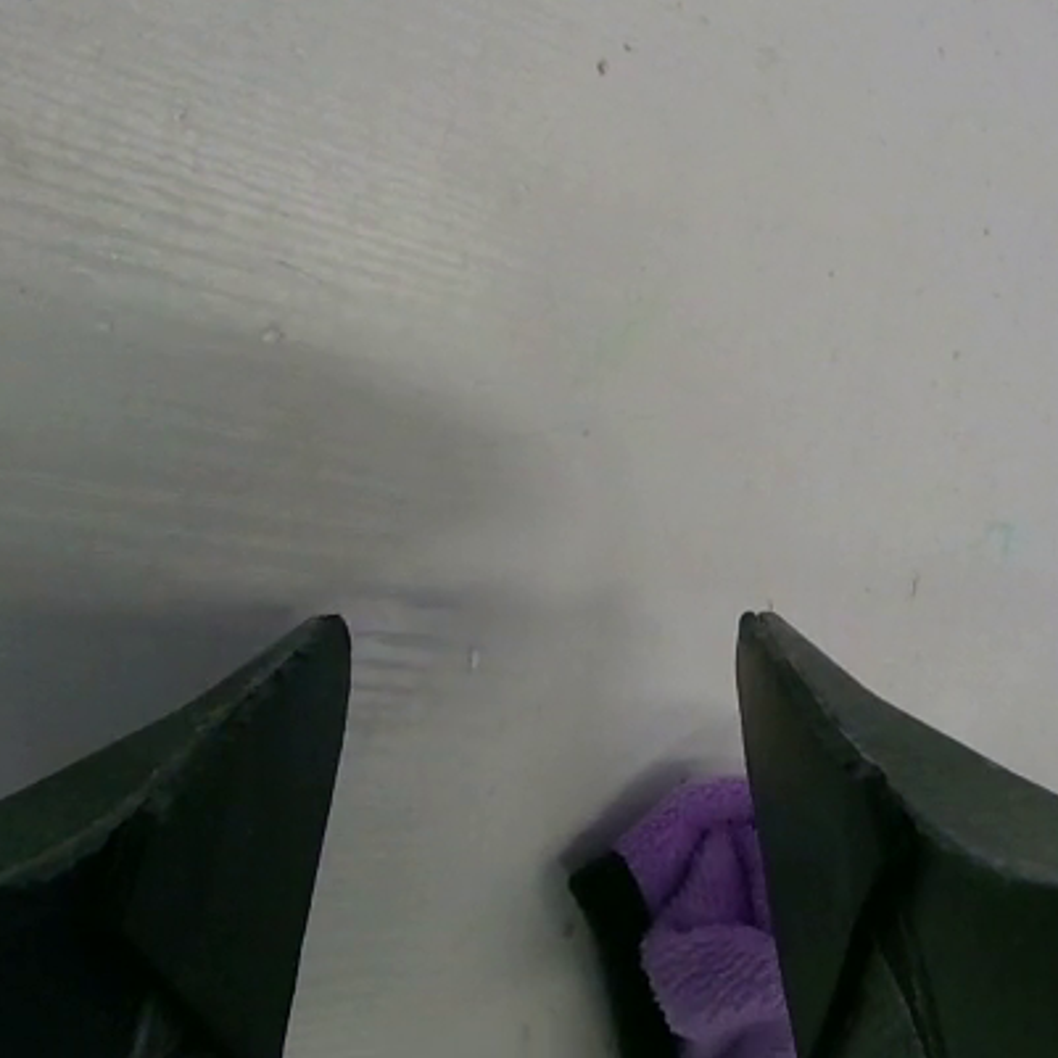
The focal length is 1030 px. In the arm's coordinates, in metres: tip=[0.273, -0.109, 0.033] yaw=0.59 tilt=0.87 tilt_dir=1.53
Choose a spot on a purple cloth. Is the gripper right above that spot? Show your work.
Purple cloth: pixel (695, 853)
Where the gripper would land: (454, 577)
Offset right in the picture ≈ 0.046 m
Offset up in the picture ≈ -0.061 m
Picture right, in the arm's axes = (cos(yaw), sin(yaw)) = (cos(0.59), sin(0.59)) = (0.831, 0.556)
Picture up, in the arm's axes = (-sin(yaw), cos(yaw)) = (-0.556, 0.831)
Move = offset right * picture right + offset up * picture up = 0.046 * (0.831, 0.556) + (-0.061) * (-0.556, 0.831) = (0.072, -0.025) m
Target = tip + move = (0.273, -0.109) + (0.072, -0.025) = (0.345, -0.134) m
Distance to move = sqrt(0.072^2 + (-0.025)^2) = 0.076 m
Lined up (within 0.02 m)? 0.076 >= 0.02, so no
